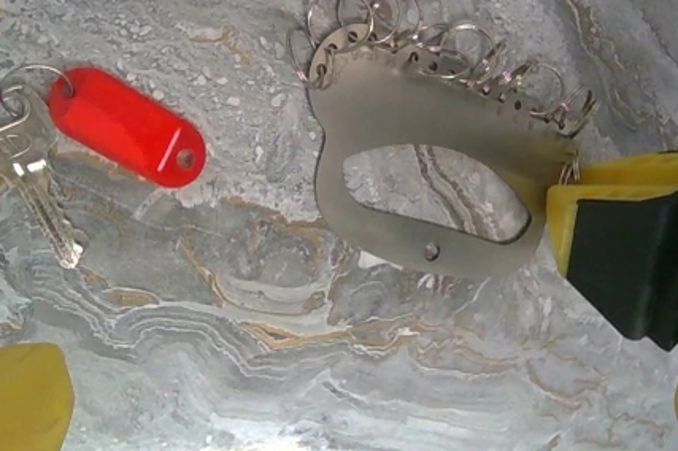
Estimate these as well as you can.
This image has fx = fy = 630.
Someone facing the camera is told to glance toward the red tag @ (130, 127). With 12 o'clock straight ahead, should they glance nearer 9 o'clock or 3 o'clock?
3 o'clock
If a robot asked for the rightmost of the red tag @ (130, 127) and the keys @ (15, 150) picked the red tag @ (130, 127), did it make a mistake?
no
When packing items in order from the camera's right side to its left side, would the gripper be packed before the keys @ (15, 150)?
yes
